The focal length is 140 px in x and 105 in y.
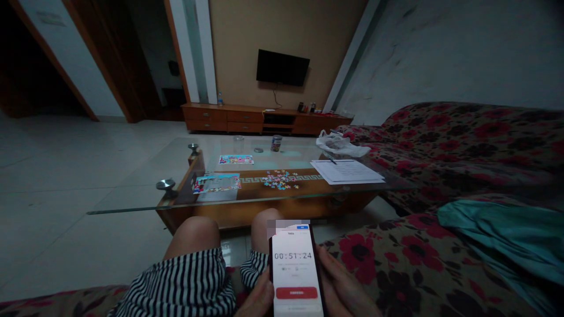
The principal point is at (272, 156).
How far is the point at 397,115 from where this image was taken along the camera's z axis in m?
1.38

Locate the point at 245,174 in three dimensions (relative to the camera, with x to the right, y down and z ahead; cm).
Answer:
(-11.2, 9.9, 57.5)

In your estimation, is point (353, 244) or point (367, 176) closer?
point (353, 244)

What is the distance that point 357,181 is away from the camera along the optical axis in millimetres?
619

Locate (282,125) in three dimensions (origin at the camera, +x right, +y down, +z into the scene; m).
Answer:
(0.136, -0.598, 2.000)

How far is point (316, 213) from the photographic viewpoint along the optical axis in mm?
827

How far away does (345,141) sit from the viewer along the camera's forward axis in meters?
0.85

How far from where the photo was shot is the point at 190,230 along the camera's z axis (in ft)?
1.04

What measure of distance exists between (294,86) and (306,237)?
91.41 inches

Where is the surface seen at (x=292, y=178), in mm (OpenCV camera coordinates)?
(82, 121, 581)

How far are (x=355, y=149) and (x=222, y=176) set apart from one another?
30.50 inches

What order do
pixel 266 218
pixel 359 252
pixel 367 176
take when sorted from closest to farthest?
1. pixel 266 218
2. pixel 359 252
3. pixel 367 176

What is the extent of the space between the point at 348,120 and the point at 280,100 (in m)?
1.16

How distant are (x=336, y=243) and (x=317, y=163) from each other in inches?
16.72

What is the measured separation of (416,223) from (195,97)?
94.57 inches

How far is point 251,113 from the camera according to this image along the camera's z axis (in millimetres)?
1744

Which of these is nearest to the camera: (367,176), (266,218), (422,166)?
(266,218)

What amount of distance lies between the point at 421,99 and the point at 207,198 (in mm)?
2380

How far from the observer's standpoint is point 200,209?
0.68 meters

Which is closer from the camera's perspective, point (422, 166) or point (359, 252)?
point (359, 252)

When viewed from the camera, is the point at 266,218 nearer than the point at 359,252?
Yes

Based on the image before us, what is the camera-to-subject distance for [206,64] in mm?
1584

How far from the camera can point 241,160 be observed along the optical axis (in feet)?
2.17
